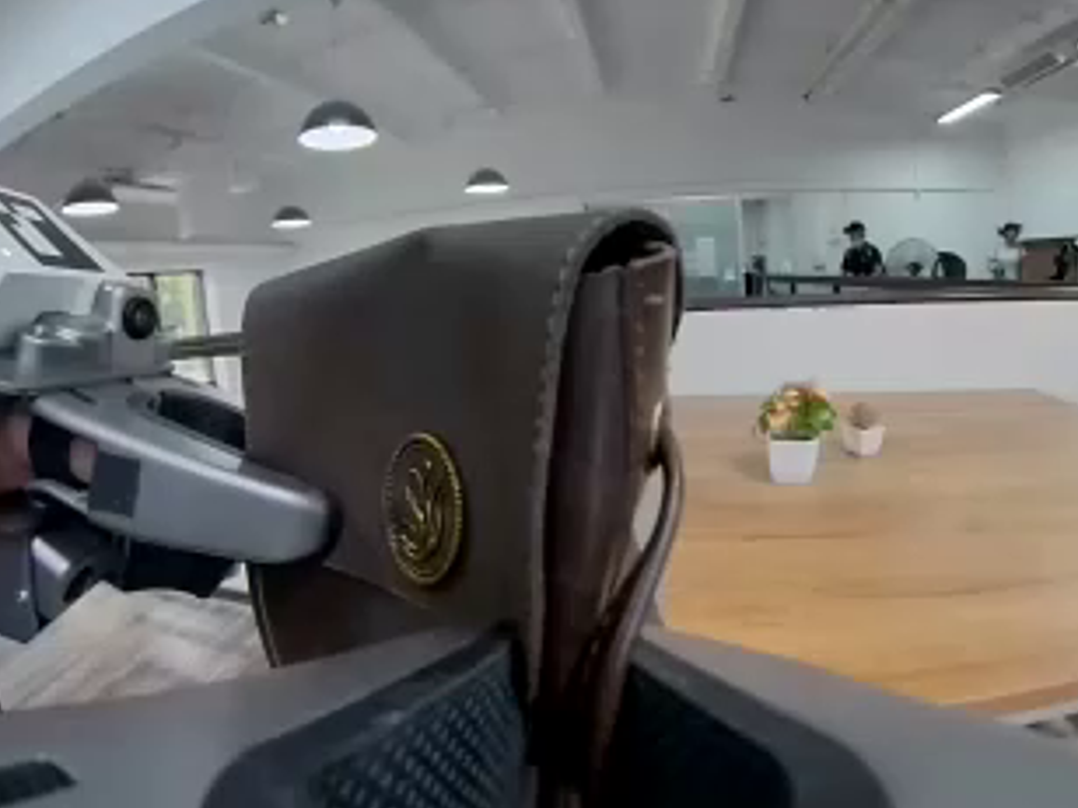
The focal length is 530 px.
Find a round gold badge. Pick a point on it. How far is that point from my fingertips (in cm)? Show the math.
Where the fingertips would meet: at (546, 614), depth ≈ 10.7 cm
Round gold badge: at (449, 473), depth ≈ 11.0 cm
Ahead = object depth − fingertip depth = 11.0 − 10.7 = 0.3 cm
Right of the fingertips ≈ -2.1 cm
Down from the fingertips ≈ -3.0 cm
Total distance = √(ahead² + right² + down²) = √(0.3² + (-2.1)² + (-3.0)²) = 3.7 cm
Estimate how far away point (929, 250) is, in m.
5.37
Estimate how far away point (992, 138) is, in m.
4.99
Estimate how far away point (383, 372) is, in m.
0.12
